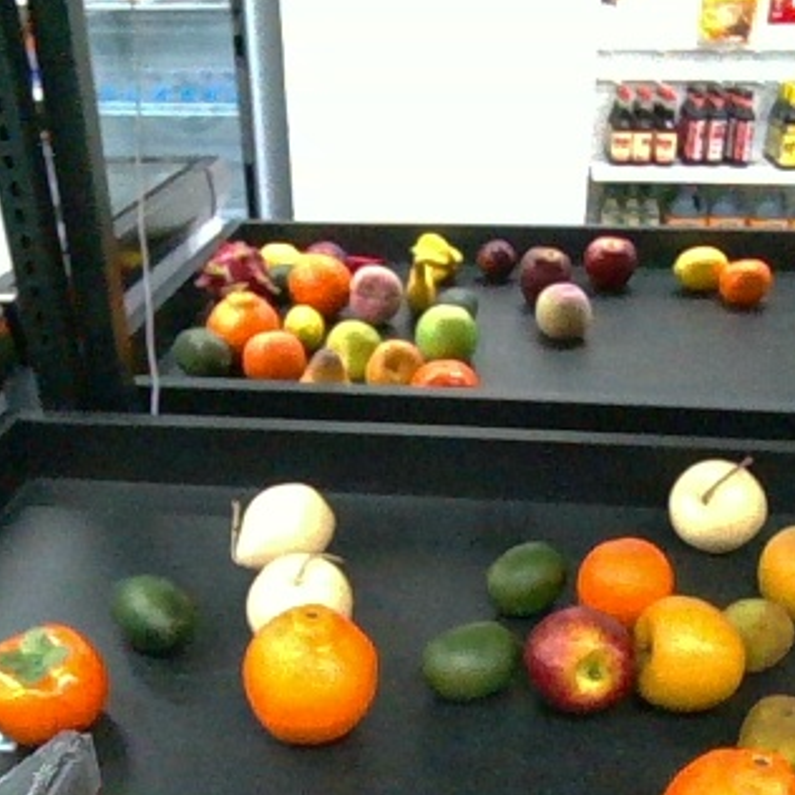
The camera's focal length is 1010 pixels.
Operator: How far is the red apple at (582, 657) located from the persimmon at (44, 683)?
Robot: About 387 mm.
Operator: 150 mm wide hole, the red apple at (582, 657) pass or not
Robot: Yes.
